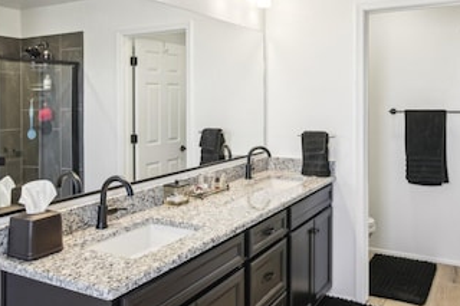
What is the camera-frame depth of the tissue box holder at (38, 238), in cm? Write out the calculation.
Edges: (7, 235), (63, 235)
Actual size parallel to the image plane ~ 18.8 cm
Size in the image = 63 - 7 = 56 px
Focal length ~ 430 px
Distance from the camera = focal length * actual size / size in the image = 430 * 18.8 / 56 = 144.4 cm
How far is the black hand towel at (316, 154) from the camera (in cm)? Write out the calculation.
Edges: (315, 130), (316, 177)
Actual size parallel to the image plane ~ 32.2 cm
Size in the image = sqrt((316 - 315)**2 + (177 - 130)**2) = 47 px
Distance from the camera = focal length * actual size / size in the image = 430 * 32.2 / 47 = 294.6 cm
